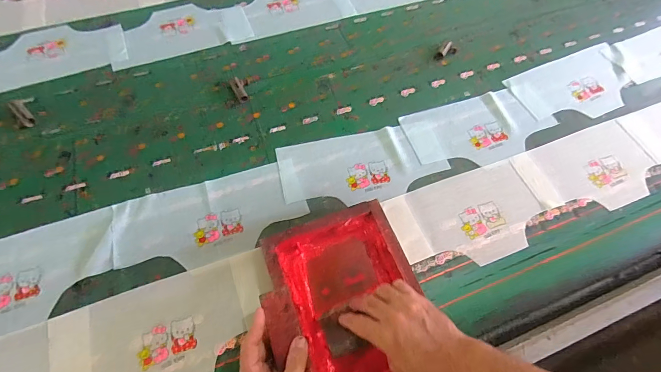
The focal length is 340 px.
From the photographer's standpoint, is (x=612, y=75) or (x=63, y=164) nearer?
(x=63, y=164)

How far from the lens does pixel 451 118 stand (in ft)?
2.36

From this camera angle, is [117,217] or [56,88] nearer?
[117,217]

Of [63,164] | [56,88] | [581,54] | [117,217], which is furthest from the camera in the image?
[581,54]

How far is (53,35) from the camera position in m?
0.82

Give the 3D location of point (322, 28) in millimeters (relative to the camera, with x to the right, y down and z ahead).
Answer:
(-21, -399, 858)

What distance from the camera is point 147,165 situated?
25.85 inches

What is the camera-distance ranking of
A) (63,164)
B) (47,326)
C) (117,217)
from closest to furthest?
(47,326) → (117,217) → (63,164)

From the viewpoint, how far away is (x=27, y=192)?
0.63 meters

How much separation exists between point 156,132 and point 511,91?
0.78 meters

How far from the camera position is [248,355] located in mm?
429

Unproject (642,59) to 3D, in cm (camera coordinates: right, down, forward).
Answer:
(76.7, -31.1, 83.3)

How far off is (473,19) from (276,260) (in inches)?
31.18

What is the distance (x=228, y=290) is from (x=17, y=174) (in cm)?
48.7

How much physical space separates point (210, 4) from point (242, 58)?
22.4 centimetres

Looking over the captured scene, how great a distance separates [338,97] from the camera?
0.75m

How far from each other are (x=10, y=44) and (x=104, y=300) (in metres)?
0.71

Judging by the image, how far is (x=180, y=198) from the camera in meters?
0.62

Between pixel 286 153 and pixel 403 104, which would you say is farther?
pixel 403 104

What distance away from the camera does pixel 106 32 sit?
83.2 cm

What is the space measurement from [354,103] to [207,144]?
321 millimetres

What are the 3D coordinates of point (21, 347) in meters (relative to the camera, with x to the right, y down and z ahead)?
(-0.459, 0.239, 0.502)

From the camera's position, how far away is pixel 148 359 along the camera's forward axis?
501mm
